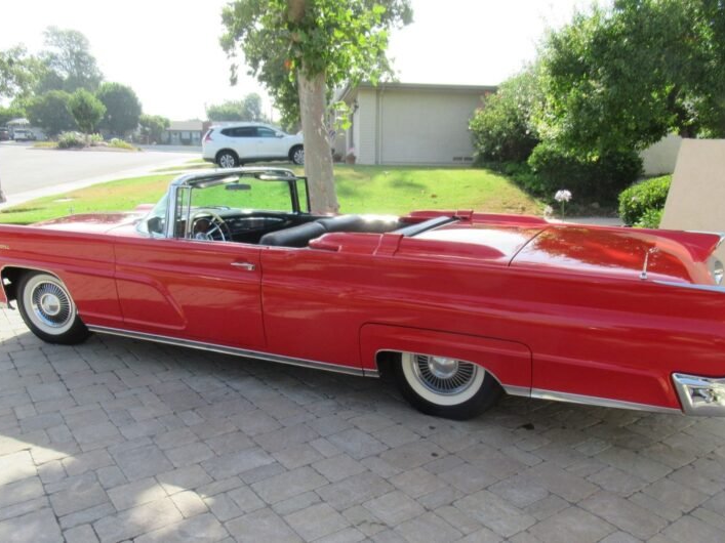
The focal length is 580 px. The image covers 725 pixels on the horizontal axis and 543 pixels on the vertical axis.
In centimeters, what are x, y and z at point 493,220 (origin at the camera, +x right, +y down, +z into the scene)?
(100, -39, 439)

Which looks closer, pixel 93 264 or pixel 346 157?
pixel 93 264

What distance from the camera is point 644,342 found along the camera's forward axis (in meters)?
2.66

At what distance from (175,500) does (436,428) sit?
145 centimetres

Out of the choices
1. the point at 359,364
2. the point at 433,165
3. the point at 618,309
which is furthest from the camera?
the point at 433,165

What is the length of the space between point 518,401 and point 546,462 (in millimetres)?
770

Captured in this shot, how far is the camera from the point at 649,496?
2.66 meters

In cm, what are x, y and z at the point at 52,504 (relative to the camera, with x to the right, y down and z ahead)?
(-139, 105, 261)

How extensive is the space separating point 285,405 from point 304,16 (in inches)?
198

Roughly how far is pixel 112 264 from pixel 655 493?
369 cm

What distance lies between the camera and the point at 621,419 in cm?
344

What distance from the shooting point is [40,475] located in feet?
9.32

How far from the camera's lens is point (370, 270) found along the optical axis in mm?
3308

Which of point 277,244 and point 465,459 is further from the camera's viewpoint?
point 277,244

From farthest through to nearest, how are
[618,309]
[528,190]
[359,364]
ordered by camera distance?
[528,190]
[359,364]
[618,309]

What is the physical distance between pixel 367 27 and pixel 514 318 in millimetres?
5316

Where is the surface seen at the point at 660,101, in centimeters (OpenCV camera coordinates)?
(393, -223, 755)

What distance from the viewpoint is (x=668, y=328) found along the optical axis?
2.62 m

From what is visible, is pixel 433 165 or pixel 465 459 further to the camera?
pixel 433 165

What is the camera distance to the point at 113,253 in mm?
4186

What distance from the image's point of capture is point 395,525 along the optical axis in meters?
2.47

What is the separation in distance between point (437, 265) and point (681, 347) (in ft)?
4.03

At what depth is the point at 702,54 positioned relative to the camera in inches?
277
